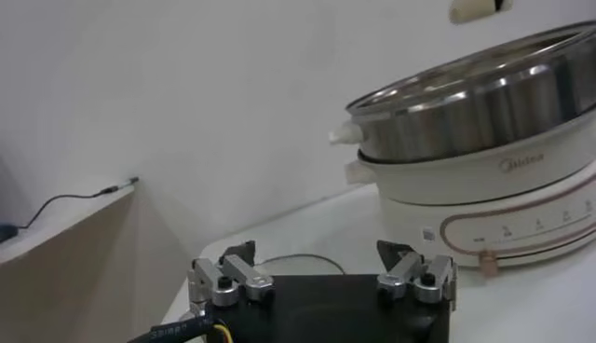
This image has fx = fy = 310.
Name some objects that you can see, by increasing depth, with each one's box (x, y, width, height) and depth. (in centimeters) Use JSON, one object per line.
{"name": "stainless steel steamer pot", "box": [346, 21, 250, 143], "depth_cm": 27.2}
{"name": "white electric cooker", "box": [330, 22, 266, 252], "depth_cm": 29.8}

